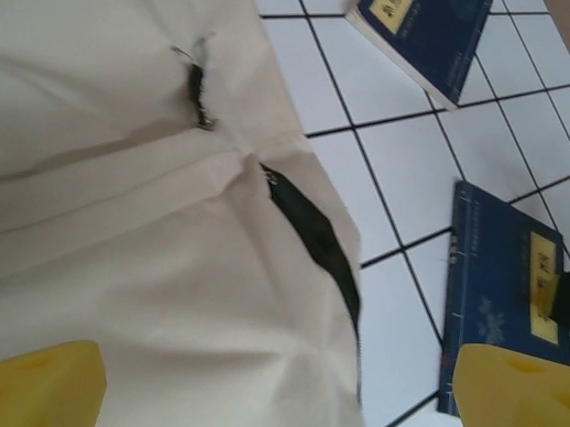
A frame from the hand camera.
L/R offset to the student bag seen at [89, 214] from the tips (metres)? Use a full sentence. The lateral offset of the student bag seen at [89, 214] from the gripper fingertips is 0.086 m left.
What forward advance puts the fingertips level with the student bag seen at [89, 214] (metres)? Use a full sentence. In the pointing direction, the distance still to close between the jaws and the student bag seen at [89, 214] is 0.106 m.
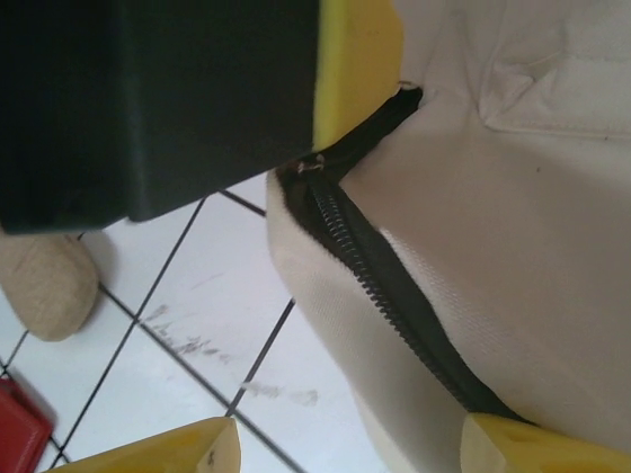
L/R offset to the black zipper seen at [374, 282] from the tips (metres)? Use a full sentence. The lateral offset of the black zipper seen at [374, 282] from the gripper fingertips is 0.005 m right.
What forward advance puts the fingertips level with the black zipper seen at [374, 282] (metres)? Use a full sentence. In the pointing direction, the distance still to close between the jaws and the black zipper seen at [374, 282] is 0.010 m.
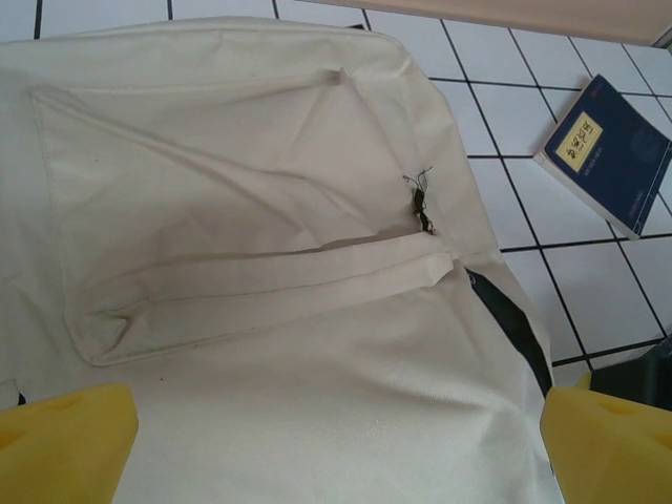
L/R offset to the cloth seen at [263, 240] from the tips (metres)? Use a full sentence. The lateral offset of the cloth seen at [263, 240] from the gripper fingertips is 0.048 m left.
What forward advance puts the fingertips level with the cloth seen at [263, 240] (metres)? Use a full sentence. In the pointing direction, the distance still to close between the jaws and the cloth seen at [263, 240] is 0.175 m.
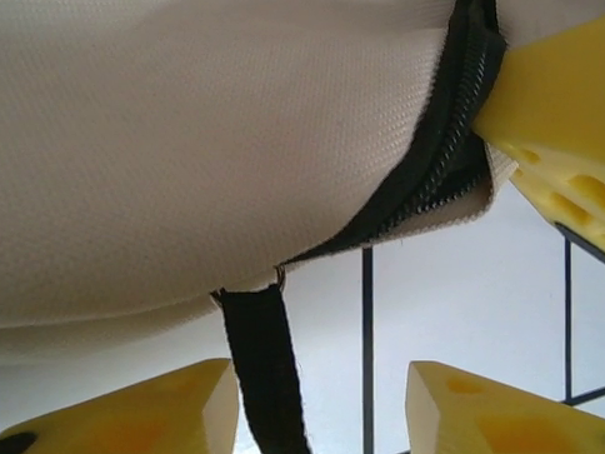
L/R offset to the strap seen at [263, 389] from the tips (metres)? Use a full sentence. The lateral offset of the strap seen at [263, 389] from the gripper fingertips is 0.011 m left.
